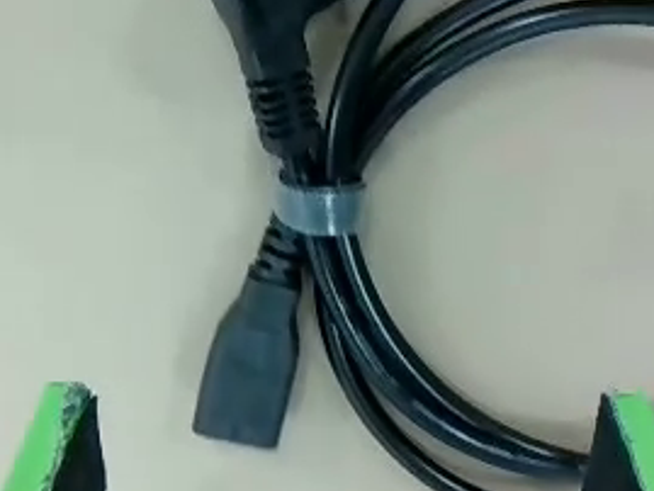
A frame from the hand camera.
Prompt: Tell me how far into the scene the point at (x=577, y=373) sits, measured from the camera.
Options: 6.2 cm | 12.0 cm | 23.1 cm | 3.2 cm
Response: 23.1 cm

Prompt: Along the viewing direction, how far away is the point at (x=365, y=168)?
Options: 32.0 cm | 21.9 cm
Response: 21.9 cm

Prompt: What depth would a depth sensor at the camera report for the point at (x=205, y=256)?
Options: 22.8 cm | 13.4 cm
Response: 22.8 cm

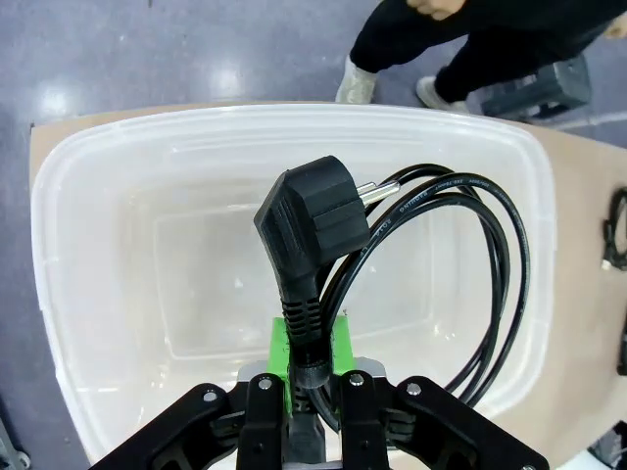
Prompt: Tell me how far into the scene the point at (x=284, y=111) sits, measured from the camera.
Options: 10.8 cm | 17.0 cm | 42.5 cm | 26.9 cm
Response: 17.0 cm

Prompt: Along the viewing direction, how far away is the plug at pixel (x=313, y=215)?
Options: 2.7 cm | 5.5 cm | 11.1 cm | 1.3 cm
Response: 11.1 cm

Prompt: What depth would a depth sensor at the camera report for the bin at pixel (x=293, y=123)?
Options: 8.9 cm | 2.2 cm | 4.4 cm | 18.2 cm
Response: 18.2 cm

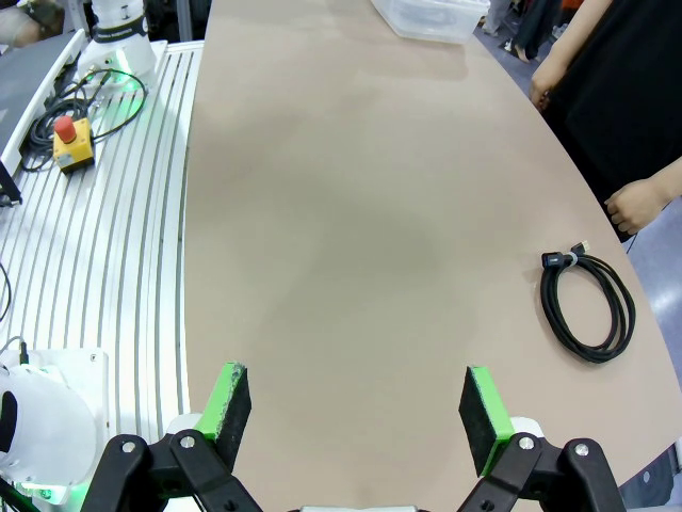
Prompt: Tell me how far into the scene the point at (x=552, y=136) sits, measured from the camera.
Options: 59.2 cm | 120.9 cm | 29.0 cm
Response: 59.2 cm

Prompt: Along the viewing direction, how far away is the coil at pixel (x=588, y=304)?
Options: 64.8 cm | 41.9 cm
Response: 41.9 cm

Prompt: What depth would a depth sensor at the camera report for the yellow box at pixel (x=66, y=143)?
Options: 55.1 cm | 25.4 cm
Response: 55.1 cm

